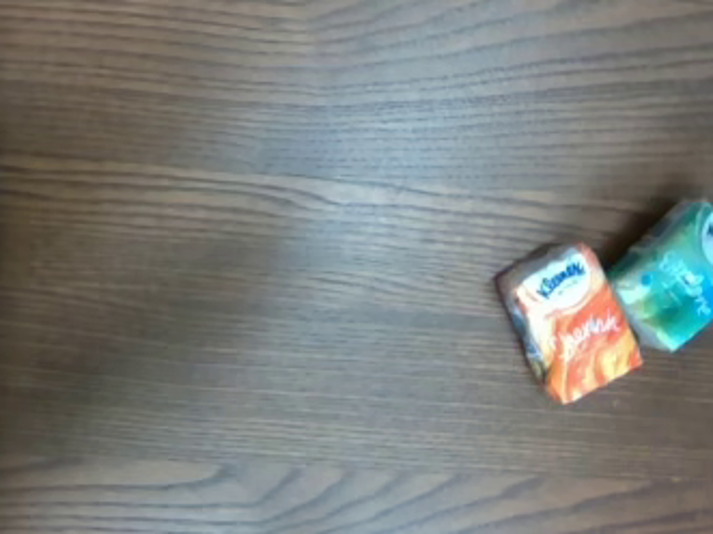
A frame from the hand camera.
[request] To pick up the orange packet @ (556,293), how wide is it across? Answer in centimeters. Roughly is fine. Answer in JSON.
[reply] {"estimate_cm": 6}
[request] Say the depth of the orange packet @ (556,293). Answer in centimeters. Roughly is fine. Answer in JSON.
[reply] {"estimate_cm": 38}
